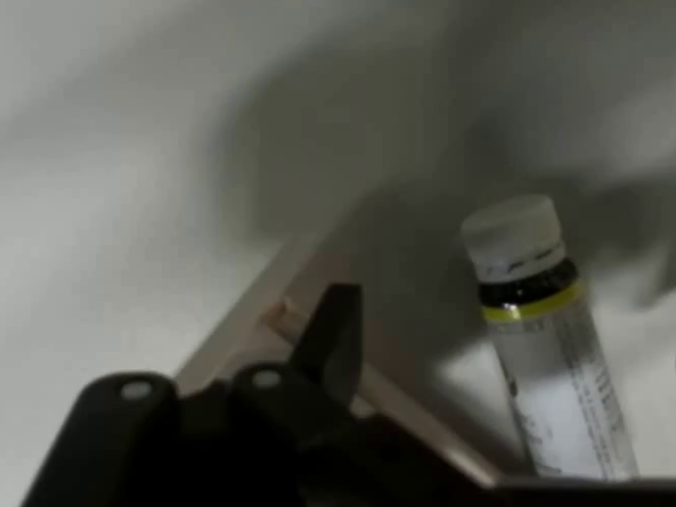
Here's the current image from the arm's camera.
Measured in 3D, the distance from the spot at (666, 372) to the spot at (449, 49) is 4.0 in.
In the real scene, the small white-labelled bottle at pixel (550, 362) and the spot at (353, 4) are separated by 3.7 in, point to point.
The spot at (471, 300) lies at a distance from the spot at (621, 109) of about 2.3 in.
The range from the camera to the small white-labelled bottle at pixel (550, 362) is 6.6 in.
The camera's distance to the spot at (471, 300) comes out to 7.5 in.
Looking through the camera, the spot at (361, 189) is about 7.2 in away.
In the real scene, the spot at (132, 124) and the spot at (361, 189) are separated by 2.2 in, point to point.
